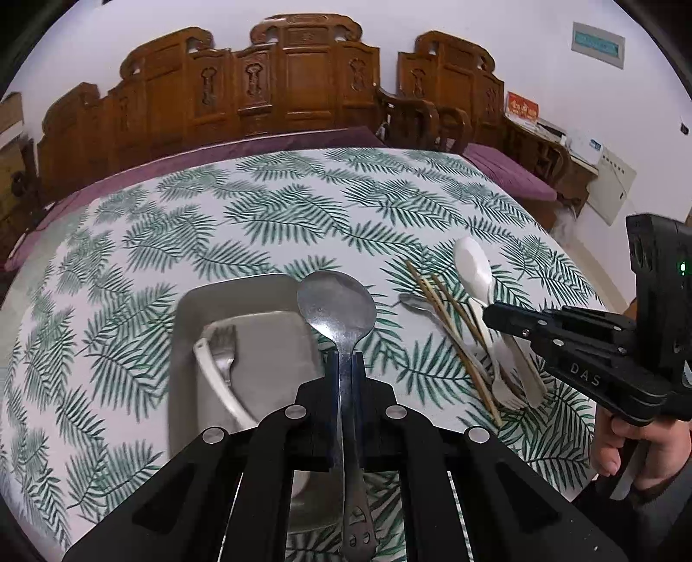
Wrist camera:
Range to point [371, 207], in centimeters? 42.1 cm
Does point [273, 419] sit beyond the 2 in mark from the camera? Yes
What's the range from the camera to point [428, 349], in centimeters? 25.6 cm
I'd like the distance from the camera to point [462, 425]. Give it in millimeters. 204 mm
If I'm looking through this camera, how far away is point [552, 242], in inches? 16.5 in
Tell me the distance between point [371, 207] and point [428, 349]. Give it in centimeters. 26.2 cm
